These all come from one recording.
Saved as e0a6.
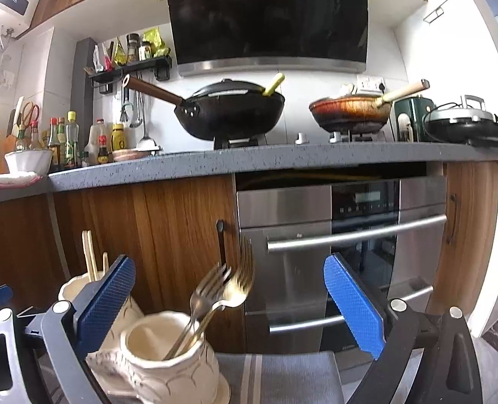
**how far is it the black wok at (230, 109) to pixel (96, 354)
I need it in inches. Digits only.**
23.7

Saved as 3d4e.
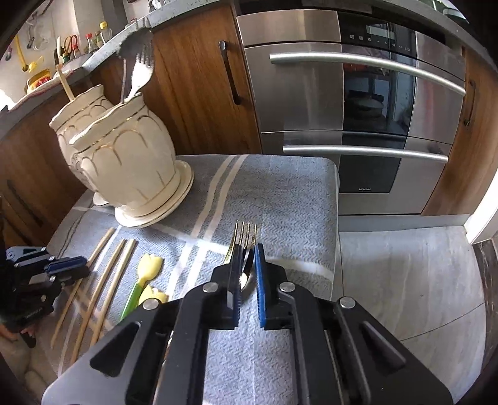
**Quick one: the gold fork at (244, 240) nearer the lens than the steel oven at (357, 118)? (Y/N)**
Y

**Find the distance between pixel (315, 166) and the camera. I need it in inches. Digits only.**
7.6

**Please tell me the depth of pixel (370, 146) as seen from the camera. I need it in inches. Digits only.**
15.6

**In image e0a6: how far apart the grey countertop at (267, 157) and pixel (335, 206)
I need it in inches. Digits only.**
7.2

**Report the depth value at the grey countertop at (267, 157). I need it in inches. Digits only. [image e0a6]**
16.9

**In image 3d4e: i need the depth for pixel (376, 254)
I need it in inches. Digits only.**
22.8

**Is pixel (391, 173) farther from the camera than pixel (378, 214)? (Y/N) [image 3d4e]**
N

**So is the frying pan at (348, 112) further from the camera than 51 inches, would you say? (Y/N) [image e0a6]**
N

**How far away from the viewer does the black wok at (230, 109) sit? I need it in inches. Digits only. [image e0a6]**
23.5

